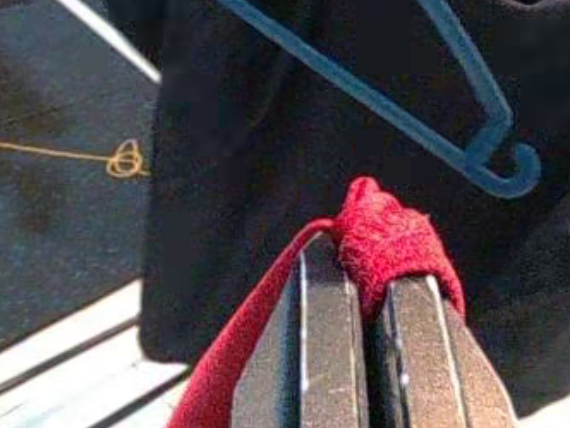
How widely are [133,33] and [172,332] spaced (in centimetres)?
28.0

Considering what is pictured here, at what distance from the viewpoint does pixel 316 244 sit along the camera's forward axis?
9.6cm

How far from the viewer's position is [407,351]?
76 mm

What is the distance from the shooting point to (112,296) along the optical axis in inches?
43.15

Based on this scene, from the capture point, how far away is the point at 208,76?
504 mm

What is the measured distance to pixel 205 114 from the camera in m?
0.521

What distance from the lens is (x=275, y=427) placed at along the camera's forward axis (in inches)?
2.89

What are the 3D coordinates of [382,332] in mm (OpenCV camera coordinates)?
(11, 13, 80)

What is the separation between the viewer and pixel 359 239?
91 mm

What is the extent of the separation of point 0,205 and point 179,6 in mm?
772

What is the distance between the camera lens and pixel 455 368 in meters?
0.075

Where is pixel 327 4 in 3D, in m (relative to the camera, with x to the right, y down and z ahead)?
(0.028, -0.140, 0.455)

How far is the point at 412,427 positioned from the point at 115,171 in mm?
1253

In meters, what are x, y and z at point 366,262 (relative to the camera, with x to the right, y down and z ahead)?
(0.010, 0.006, 0.088)

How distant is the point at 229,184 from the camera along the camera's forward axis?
1.790ft
